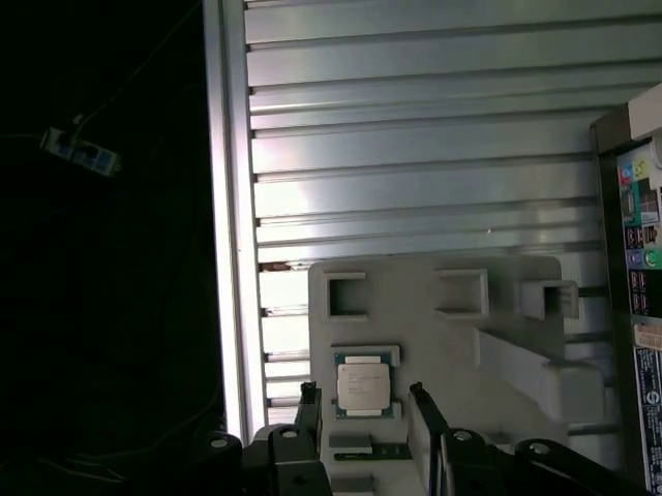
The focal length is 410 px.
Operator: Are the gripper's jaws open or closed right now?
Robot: The jaws are open, with a gap between them.
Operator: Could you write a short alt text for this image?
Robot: A robot gripper hovers above a computer processor in a grey holder on a ribbed metal table.
Operator: So which is further, the cpu at (364, 383) or the surface at (154, 248)?
Robot: the surface at (154, 248)
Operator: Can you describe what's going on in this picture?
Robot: A black two-fingered gripper is held over a grey plastic fixture plate that sits on a ribbed metal surface. A square computer processor rests in the plate between the gripper's fingers, and part of a colourful computer board shows at the right edge. The area to the left of the metal surface is very dark.
Operator: What's the distance from my viewpoint to the grey holder plate at (446, 331)?
Robot: approx. 350 mm
